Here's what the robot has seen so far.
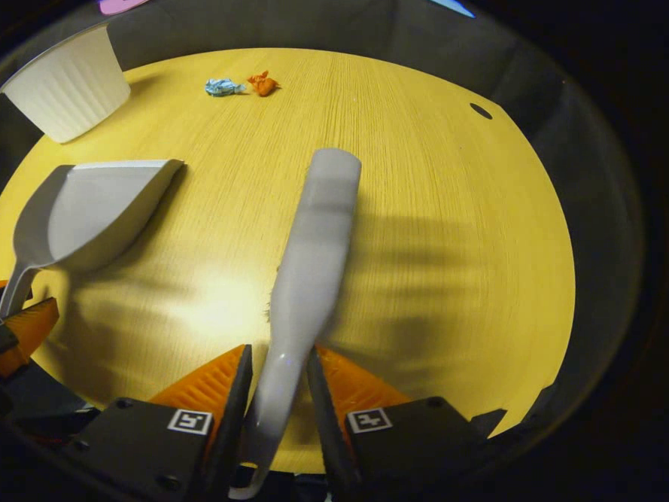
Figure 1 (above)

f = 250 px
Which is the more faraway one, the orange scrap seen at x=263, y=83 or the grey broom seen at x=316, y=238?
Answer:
The orange scrap
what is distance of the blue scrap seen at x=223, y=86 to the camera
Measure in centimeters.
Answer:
Around 23.3cm
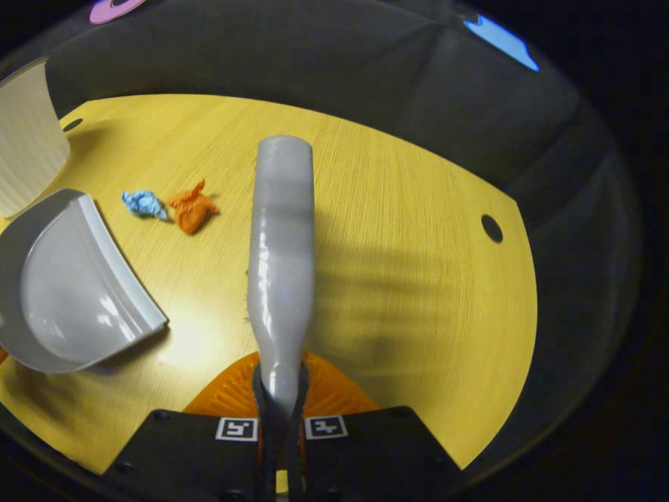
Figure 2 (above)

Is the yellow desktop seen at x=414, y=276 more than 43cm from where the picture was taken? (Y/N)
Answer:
N
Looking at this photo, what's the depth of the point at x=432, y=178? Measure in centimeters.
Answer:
Around 31.7cm
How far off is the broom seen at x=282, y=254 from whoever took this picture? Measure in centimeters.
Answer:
Around 10.4cm
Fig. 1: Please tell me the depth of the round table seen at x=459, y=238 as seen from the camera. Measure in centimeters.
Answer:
Around 21.9cm
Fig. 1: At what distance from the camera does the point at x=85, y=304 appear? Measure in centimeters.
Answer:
Around 13.2cm
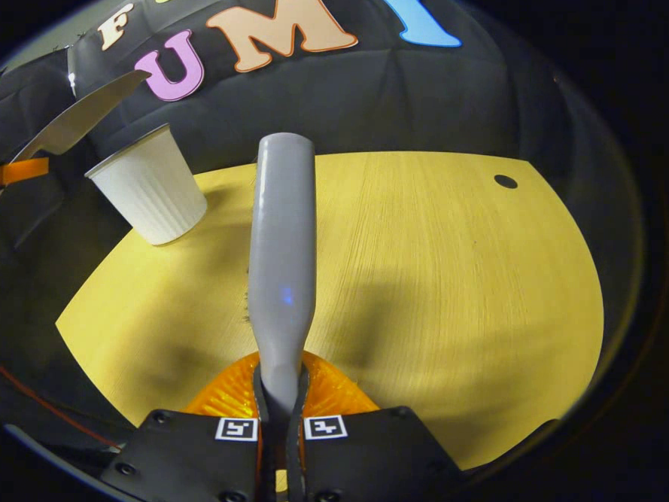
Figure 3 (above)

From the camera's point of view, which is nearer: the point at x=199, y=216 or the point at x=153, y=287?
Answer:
The point at x=153, y=287
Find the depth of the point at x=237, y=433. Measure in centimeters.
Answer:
Around 5.1cm
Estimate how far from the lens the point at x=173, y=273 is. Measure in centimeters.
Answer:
Around 24.5cm
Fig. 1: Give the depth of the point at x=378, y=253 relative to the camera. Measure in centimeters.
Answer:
Around 19.5cm
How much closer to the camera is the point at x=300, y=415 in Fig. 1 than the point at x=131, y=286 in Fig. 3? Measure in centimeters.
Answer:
9.9cm
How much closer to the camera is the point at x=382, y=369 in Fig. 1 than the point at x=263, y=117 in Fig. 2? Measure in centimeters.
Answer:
11.7cm
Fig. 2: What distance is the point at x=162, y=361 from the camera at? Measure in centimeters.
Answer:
Around 13.4cm
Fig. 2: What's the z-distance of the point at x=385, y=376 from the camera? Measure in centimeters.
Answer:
Around 18.3cm
